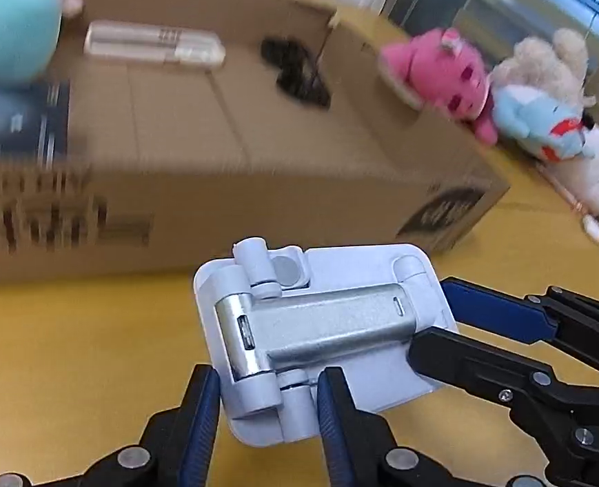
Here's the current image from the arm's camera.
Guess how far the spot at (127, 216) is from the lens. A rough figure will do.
It's about 18 centimeters away.
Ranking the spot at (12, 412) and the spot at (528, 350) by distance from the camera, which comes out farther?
The spot at (528, 350), by depth.
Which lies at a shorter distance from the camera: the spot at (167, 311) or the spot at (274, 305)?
Going with the spot at (274, 305).
